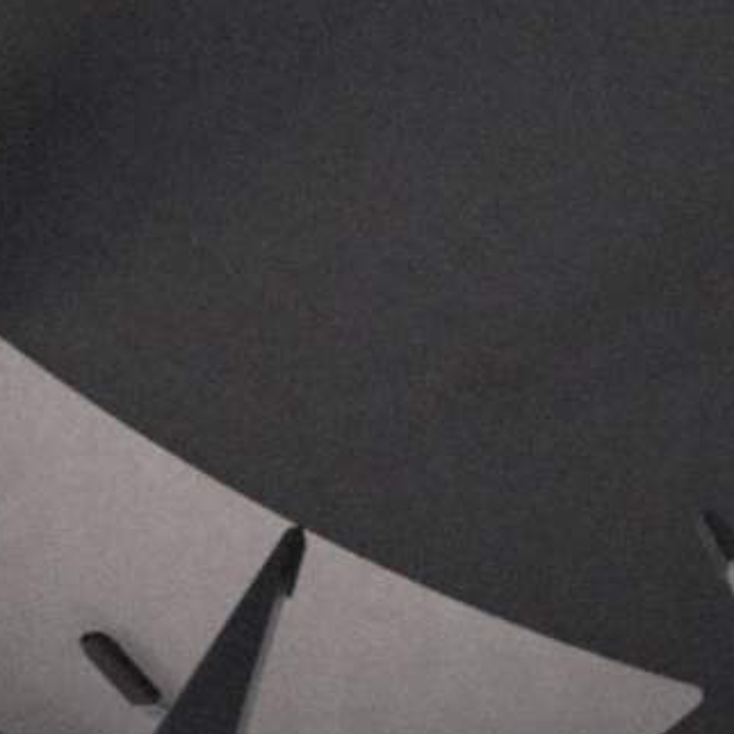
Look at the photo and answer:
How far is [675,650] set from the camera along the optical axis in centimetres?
19.2

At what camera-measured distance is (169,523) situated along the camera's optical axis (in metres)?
0.195

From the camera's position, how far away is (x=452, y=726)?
8.62 inches

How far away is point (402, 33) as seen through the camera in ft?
0.424

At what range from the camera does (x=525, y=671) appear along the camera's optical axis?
0.201 meters

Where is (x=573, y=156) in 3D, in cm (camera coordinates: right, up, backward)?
(4.7, 4.8, -13.4)

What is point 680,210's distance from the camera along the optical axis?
13.5cm

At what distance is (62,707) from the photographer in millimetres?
261

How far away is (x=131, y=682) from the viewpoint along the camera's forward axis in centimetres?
22.6

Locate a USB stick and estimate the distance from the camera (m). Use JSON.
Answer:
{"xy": [124, 673], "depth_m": 0.224}

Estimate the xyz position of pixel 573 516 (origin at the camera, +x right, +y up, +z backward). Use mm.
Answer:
(58, -44, -173)
